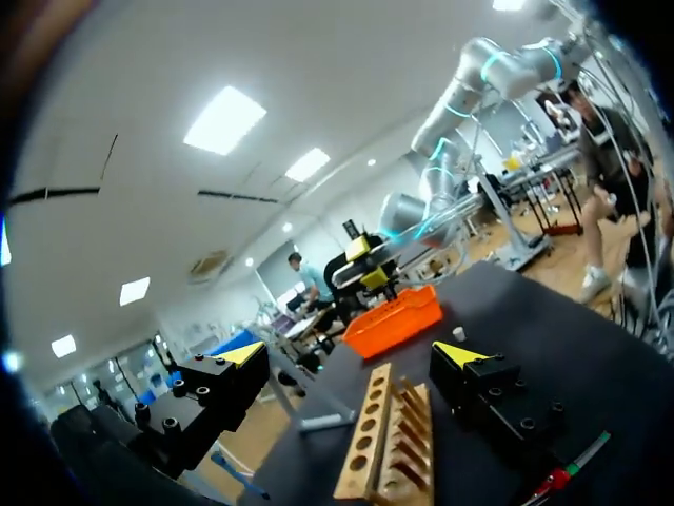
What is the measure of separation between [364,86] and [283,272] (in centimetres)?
486.4

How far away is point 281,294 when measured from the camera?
233.21 inches

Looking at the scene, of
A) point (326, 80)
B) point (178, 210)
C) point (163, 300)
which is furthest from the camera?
point (163, 300)

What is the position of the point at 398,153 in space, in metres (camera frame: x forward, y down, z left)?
(4.665, -2.570, -1.169)

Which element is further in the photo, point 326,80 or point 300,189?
point 300,189

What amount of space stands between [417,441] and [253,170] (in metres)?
2.929

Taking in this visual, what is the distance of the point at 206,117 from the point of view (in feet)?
3.993

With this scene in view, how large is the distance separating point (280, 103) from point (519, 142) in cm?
524.9

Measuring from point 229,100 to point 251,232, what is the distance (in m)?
3.123

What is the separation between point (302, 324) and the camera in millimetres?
2325

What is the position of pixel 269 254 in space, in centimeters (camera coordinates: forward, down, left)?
(570.5, -25.2, 210.5)

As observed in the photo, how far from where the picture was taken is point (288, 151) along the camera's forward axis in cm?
255.0

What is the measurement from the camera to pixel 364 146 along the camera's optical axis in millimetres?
3643

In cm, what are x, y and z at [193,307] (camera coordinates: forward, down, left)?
(414.2, 98.2, 352.3)

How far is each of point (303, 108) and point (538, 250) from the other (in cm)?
282.5

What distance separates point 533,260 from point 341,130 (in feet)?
9.625

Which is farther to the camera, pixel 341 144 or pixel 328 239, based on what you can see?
pixel 328 239

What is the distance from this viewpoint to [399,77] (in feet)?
6.860

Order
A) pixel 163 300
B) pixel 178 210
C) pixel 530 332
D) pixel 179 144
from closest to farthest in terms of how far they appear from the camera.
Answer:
pixel 530 332 < pixel 179 144 < pixel 178 210 < pixel 163 300

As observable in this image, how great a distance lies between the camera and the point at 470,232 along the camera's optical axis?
4.460 meters

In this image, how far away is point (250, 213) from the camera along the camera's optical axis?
340.9 cm

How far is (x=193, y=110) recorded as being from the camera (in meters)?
1.107

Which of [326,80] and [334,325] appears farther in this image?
[334,325]
